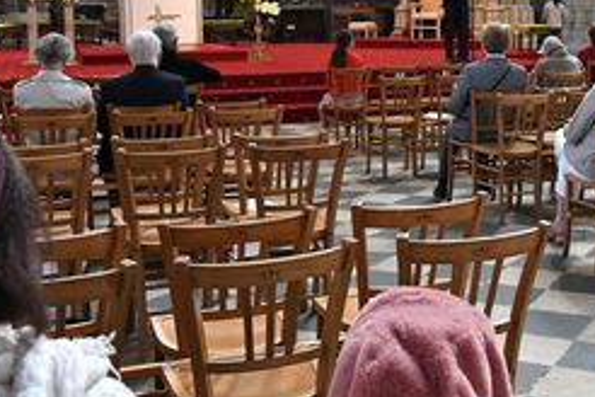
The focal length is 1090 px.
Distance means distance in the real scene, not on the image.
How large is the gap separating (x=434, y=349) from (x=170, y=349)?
2.23m

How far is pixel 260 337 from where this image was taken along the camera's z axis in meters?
3.91

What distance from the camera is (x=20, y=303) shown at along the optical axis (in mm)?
1302

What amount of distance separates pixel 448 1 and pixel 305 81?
216 cm

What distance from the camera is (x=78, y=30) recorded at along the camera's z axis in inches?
1106

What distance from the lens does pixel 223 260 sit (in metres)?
4.25

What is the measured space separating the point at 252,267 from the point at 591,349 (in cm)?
266

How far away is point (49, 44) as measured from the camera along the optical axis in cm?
717

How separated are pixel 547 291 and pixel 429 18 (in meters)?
14.4

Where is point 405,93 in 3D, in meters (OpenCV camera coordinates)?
(1.17, -1.15, 11.85)

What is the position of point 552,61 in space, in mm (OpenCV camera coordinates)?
(2330, -1247, 9848)

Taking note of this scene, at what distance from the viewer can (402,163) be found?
421 inches

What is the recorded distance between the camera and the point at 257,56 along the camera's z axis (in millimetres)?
15640

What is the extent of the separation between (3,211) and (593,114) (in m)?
5.75

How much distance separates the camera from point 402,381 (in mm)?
1602

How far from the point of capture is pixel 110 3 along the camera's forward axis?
1396 inches

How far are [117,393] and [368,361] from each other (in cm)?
42

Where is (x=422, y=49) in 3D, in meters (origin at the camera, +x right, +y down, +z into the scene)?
(2.03, -2.42, 17.61)
